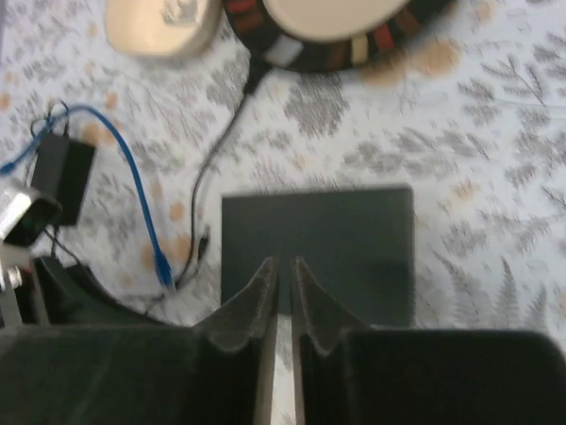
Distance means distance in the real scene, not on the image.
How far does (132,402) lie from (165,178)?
0.378 m

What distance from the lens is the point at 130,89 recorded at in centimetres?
42.7

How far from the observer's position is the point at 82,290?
250mm

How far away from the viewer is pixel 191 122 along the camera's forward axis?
0.380 metres

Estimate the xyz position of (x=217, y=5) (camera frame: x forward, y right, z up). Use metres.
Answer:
(0.350, -0.062, 0.195)

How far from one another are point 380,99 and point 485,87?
7.3cm

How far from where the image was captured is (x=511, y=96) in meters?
0.247

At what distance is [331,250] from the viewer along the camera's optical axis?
27.4cm

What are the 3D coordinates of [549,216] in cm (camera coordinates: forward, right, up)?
(23.3, 17.1, -0.3)

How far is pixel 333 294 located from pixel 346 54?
23.0 cm

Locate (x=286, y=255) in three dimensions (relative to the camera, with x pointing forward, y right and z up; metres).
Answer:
(0.291, 0.003, -0.034)

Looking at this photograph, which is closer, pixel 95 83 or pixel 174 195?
pixel 174 195

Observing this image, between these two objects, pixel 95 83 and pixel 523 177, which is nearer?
pixel 523 177

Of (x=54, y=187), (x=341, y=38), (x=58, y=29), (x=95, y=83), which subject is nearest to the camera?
(x=341, y=38)

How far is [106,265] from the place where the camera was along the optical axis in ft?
1.402

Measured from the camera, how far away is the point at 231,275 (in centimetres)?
31.5

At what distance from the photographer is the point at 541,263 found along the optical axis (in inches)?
9.19

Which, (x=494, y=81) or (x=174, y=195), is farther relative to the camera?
(x=174, y=195)

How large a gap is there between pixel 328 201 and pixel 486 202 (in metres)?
0.108

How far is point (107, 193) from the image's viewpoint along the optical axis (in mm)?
434

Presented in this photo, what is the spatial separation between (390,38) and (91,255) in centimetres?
39.3

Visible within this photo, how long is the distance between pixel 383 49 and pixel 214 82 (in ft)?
0.573

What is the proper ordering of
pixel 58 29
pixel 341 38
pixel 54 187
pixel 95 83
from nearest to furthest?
pixel 341 38 < pixel 54 187 < pixel 95 83 < pixel 58 29
